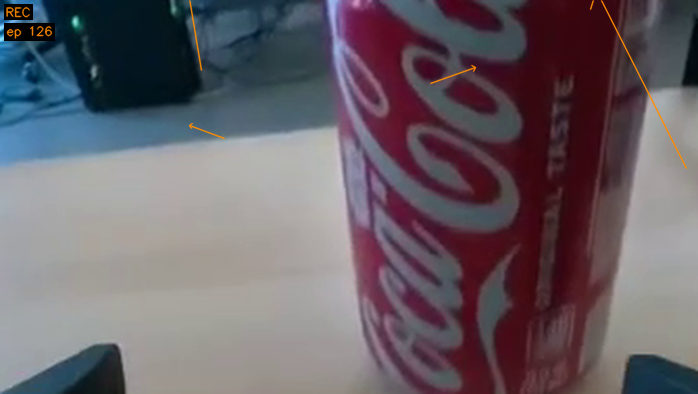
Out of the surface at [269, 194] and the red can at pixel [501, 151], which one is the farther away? surface at [269, 194]
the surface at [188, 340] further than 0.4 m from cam no
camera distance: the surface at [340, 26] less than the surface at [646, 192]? yes
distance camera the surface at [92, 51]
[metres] 2.728
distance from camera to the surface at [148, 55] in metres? 2.735
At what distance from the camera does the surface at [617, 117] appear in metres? 0.129
